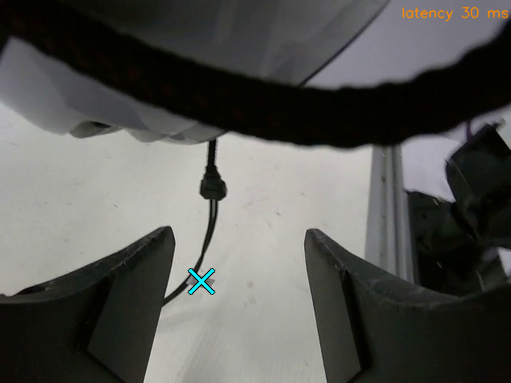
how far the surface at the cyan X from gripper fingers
approx. 15.8 cm
